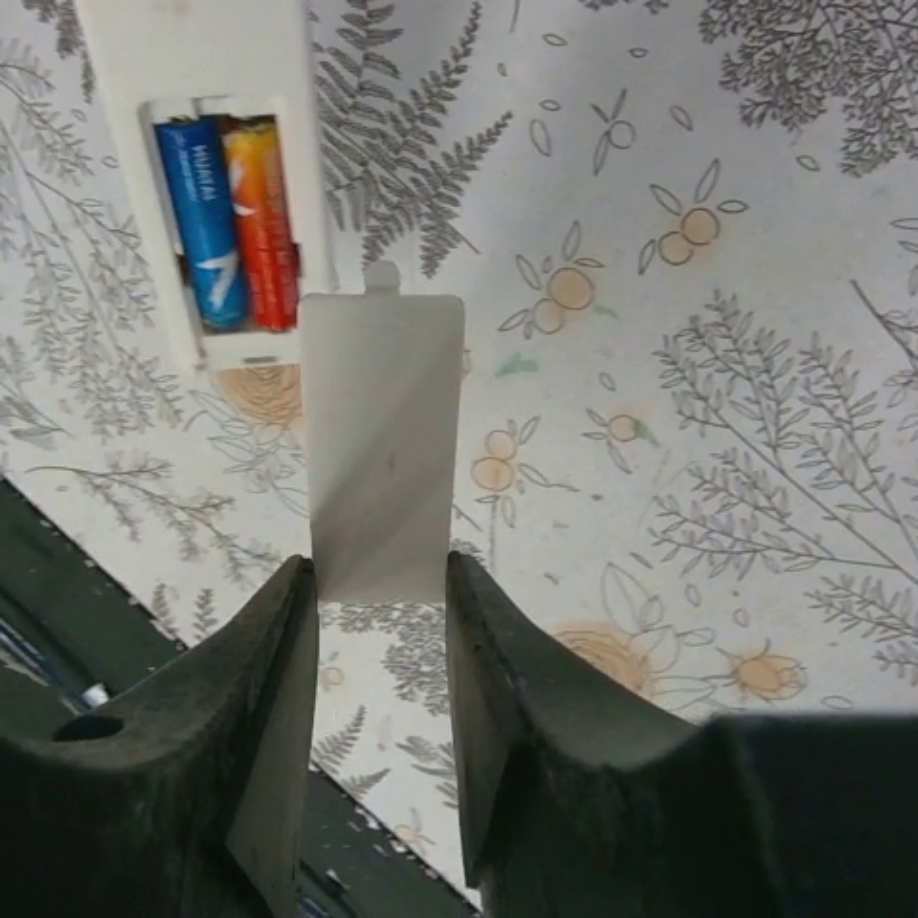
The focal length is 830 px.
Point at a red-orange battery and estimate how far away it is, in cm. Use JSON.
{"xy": [251, 134], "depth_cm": 14.2}
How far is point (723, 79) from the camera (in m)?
0.203
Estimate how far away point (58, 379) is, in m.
0.295
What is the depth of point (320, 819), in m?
0.332
